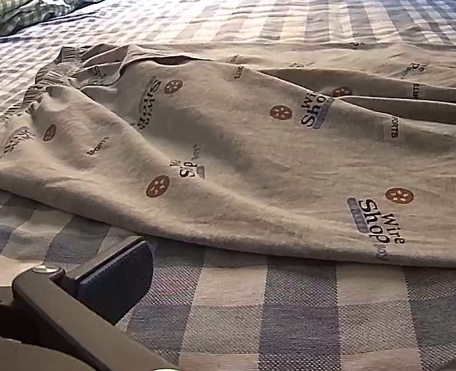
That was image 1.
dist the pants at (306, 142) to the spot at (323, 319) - 5.9 in.
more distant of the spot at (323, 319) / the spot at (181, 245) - The spot at (181, 245).
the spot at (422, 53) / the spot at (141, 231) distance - 14.6 in.
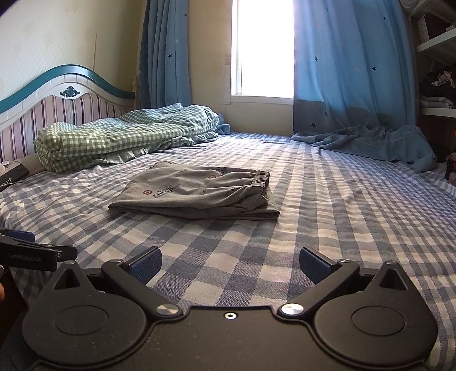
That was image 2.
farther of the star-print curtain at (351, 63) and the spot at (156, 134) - The star-print curtain at (351, 63).
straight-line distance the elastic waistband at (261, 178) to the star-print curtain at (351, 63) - 54.6 in.
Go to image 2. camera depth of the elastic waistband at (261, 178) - 15.7 in.
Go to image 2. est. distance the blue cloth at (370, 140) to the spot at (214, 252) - 49.9 in.
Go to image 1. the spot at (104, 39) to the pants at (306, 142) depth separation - 16.0 in.
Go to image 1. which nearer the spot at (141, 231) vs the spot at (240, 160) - The spot at (141, 231).
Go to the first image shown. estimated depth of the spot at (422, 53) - 19.1 in.
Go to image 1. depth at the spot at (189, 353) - 7.9 in.
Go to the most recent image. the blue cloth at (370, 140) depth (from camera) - 42.0 in.
